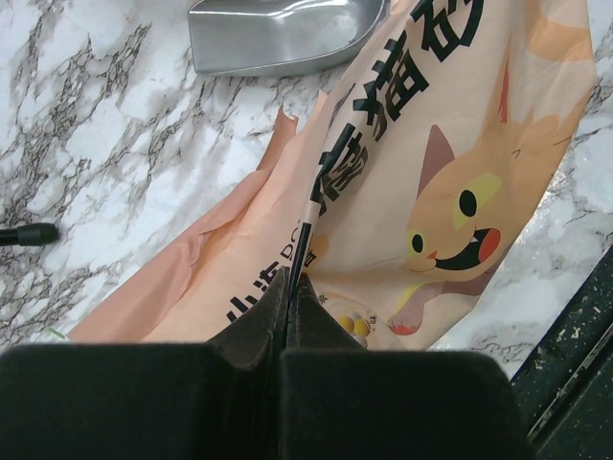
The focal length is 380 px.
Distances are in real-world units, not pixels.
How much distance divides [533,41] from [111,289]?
0.310 meters

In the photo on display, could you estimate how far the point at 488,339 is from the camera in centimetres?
24.6

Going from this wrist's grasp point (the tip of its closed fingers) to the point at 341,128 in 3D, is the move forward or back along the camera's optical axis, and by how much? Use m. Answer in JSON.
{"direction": "back", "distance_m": 0.038}

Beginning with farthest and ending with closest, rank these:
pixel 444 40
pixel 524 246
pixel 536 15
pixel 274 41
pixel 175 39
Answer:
pixel 175 39, pixel 274 41, pixel 524 246, pixel 536 15, pixel 444 40

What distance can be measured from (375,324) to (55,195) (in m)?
0.293

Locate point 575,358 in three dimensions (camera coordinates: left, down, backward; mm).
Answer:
(-179, 84, -250)

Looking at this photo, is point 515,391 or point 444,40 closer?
point 444,40

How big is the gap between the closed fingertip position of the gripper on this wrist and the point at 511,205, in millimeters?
99

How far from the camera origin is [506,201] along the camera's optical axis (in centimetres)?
15.6

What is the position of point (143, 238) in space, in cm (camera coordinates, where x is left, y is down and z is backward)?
(13.0, 0.3, -29.4)

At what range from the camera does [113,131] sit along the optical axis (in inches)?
12.02

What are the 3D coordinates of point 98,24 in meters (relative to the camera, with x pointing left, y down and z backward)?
(0.180, -0.179, -0.316)

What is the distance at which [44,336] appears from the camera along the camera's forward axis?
0.302m

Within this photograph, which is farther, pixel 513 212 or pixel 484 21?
pixel 513 212

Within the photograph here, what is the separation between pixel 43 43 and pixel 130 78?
0.310 ft

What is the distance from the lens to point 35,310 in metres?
0.305

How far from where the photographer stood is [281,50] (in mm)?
282

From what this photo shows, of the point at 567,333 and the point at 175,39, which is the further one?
the point at 175,39

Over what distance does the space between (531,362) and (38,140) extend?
0.424m

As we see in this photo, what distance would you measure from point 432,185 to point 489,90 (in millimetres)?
38

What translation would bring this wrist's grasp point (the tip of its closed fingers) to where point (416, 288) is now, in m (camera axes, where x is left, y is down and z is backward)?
(-0.054, 0.005, -0.017)

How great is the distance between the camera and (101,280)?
297 mm

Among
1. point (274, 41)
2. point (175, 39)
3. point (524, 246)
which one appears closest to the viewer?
point (524, 246)

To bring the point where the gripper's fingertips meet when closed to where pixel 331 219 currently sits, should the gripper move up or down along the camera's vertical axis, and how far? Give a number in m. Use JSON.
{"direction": "up", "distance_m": 0.024}

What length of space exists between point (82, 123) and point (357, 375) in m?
0.356

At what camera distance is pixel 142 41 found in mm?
307

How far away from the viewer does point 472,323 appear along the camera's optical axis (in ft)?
0.815
